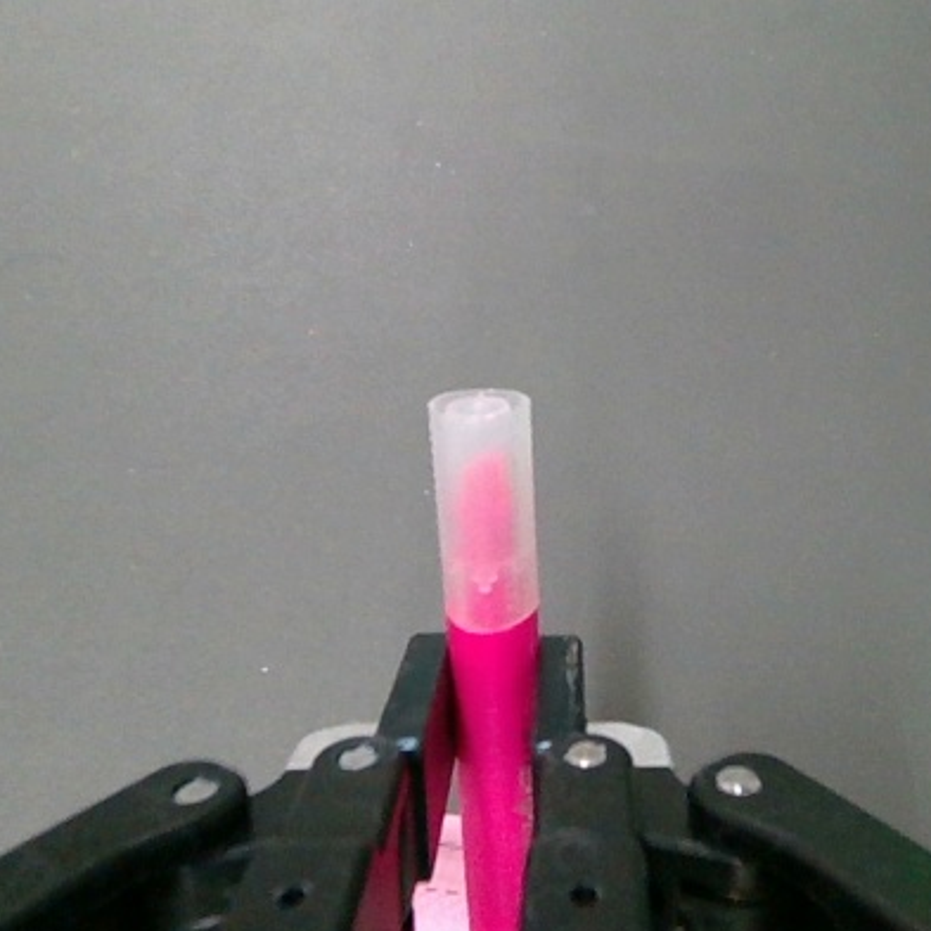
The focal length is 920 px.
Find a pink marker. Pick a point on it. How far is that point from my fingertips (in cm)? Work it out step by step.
Where the fingertips would meet: at (499, 734), depth ~ 16.4 cm
Pink marker: at (479, 425), depth ~ 14.6 cm
Forward = object depth - fingertip depth = 14.6 - 16.4 = -1.8 cm
Right of the fingertips ~ -0.2 cm
Down from the fingertips ~ -5.6 cm
Straight-line distance = sqrt(forward**2 + right**2 + down**2) = sqrt((-1.8)**2 + (-0.2)**2 + (-5.6)**2) = 5.9 cm
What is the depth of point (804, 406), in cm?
37.6
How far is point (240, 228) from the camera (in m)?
0.389
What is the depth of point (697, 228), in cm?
42.5
